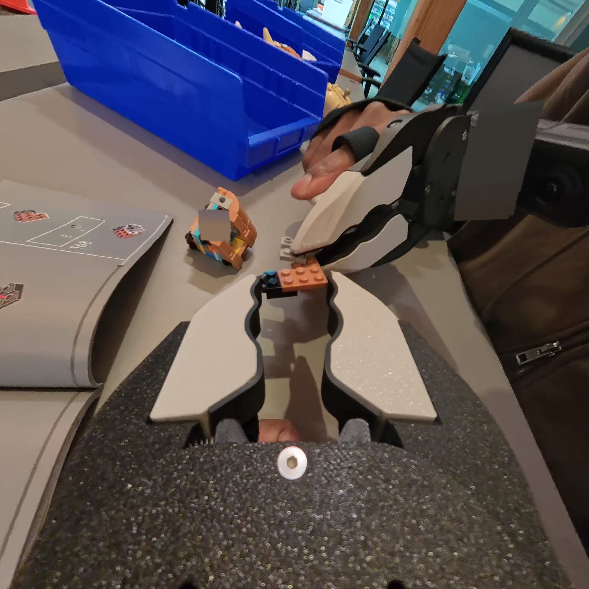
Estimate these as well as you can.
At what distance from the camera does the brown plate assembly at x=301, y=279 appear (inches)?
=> 5.1 in
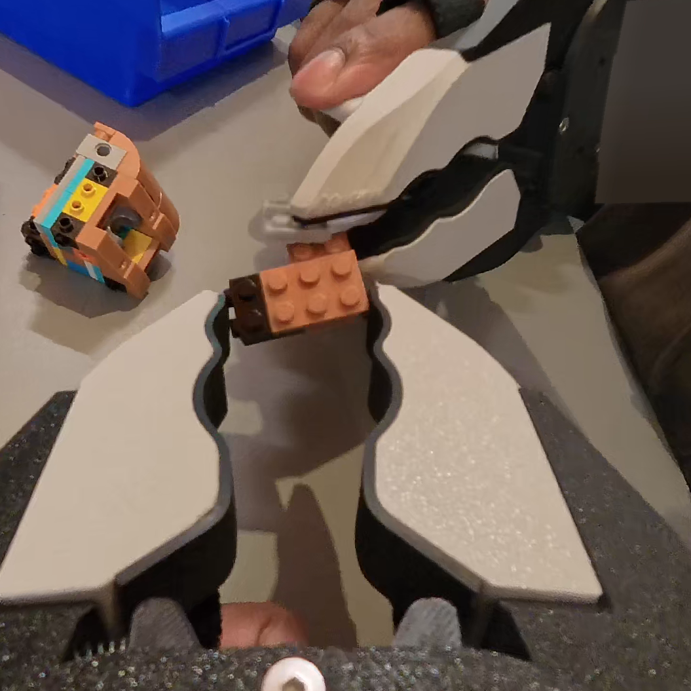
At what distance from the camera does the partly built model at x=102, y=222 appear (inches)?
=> 7.4 in
